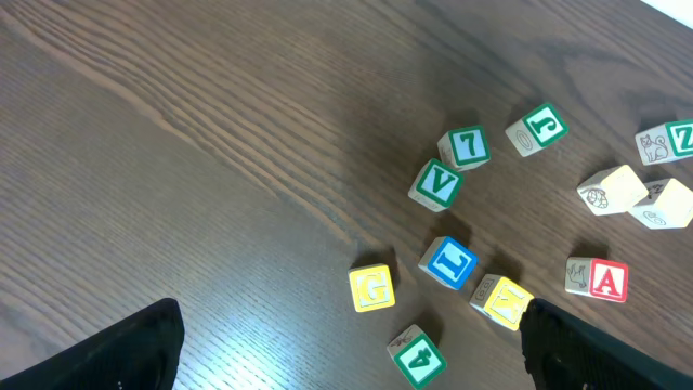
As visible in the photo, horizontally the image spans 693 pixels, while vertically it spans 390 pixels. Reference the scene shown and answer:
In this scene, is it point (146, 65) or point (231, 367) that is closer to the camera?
point (231, 367)

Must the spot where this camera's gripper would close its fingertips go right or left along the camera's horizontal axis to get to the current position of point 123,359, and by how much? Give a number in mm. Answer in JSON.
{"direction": "left", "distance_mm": 46}

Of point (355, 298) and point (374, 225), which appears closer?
point (355, 298)

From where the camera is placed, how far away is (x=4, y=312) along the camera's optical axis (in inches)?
10.94

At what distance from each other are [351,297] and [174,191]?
0.173m

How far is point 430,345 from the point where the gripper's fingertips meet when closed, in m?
0.189

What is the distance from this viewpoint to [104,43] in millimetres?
314

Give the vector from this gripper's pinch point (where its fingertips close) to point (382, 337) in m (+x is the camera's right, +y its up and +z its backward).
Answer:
(0.028, -0.082, -0.190)

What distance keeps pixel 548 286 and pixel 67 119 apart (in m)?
0.438

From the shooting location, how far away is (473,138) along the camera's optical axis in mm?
281

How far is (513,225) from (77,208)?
0.370 metres

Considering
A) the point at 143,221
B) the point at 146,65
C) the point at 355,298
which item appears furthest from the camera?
the point at 146,65

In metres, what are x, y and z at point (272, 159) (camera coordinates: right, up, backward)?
(-0.066, 0.031, -0.304)

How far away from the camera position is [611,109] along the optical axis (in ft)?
1.059

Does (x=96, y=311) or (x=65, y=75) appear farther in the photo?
(x=65, y=75)

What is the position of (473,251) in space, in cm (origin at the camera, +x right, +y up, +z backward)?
(10.6, -4.8, -29.9)

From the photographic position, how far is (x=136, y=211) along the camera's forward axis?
0.962ft

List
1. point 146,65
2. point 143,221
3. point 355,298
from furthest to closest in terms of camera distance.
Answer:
point 146,65, point 143,221, point 355,298

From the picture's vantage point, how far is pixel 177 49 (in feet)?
1.037

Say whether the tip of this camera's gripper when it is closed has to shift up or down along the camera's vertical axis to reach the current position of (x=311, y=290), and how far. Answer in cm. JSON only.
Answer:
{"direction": "down", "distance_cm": 4.4}

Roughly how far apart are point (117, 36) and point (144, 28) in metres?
0.025

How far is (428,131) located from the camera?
0.313m

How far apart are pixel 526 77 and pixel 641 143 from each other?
11.8cm

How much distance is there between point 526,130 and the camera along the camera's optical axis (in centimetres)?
28.7

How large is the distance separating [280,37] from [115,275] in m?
0.249

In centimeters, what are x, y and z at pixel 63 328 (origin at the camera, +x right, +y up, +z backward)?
(-22.8, -10.6, -27.7)

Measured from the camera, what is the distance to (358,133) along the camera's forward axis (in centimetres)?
31.0
